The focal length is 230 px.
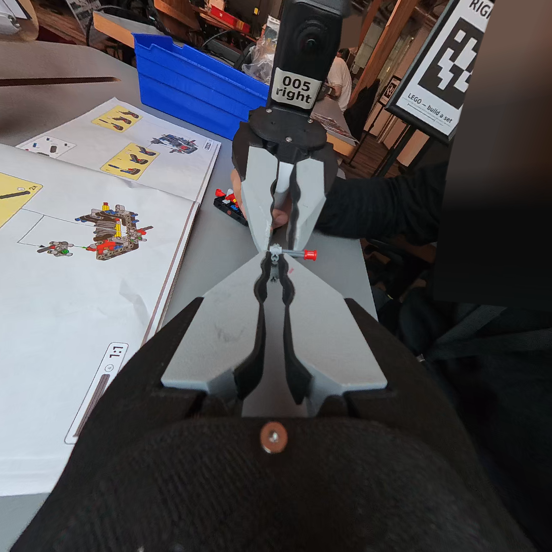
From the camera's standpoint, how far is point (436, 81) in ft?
2.219

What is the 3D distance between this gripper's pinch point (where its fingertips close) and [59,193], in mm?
222

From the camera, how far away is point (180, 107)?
0.475 meters

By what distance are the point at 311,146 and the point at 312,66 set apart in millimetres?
54

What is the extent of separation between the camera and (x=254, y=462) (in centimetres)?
4.6

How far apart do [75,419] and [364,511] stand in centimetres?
15.5

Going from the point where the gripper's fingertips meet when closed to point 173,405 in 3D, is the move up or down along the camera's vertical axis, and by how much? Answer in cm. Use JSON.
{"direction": "down", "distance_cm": 4.8}

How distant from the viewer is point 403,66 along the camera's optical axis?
4.338 metres

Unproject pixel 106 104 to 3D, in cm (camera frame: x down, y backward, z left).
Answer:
(-28.8, -38.9, 28.4)

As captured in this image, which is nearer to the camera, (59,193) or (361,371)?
(361,371)

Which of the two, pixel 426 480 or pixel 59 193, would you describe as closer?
pixel 426 480

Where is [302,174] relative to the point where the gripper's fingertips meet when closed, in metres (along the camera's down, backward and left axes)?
(-0.069, -0.038, -0.022)

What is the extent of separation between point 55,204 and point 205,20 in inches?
173.70

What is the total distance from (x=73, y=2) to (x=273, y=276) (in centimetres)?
361.9

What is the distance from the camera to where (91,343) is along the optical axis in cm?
15.2

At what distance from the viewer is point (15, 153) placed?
0.722 ft

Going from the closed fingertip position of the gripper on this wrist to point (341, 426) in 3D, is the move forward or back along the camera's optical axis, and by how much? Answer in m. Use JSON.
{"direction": "back", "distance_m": 0.101}

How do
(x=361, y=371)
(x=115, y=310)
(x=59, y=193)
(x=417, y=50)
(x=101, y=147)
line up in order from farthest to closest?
(x=417, y=50)
(x=101, y=147)
(x=59, y=193)
(x=115, y=310)
(x=361, y=371)

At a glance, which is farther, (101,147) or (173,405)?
(101,147)

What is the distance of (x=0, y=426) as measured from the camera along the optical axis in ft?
0.376

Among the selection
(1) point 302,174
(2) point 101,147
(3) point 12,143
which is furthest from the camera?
(2) point 101,147

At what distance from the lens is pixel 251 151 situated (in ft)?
0.621

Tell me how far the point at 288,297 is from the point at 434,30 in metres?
0.947

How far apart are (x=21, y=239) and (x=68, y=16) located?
4.865m

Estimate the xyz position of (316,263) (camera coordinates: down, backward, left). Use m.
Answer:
(-0.017, -0.317, -0.056)

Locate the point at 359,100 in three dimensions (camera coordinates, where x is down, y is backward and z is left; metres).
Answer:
(-1.989, -2.625, -0.947)

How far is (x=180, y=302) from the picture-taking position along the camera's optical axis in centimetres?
20.0
